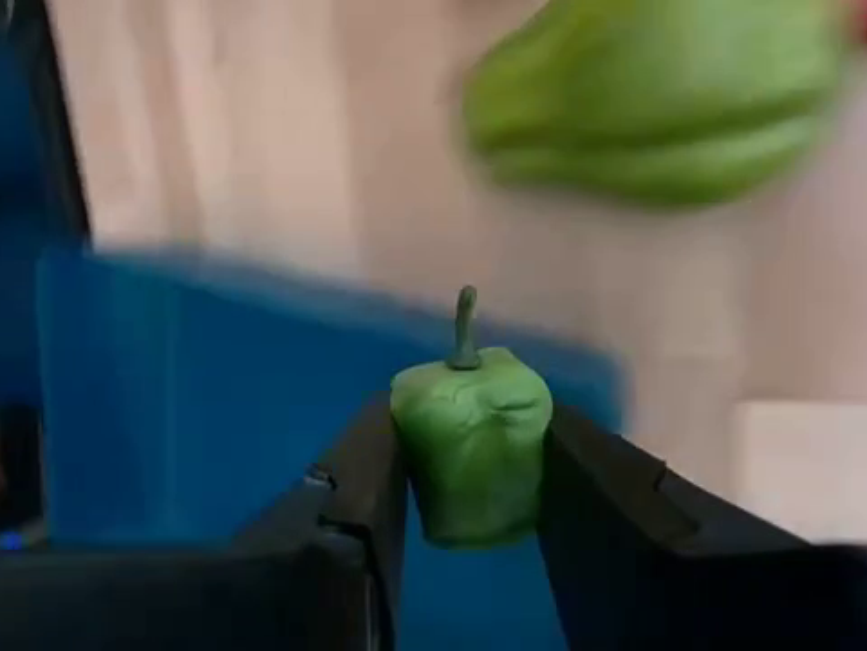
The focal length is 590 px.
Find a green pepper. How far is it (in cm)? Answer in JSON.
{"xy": [647, 100], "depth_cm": 14.8}
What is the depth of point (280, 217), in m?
0.288
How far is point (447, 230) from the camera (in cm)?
24.5
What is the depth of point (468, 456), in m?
0.089
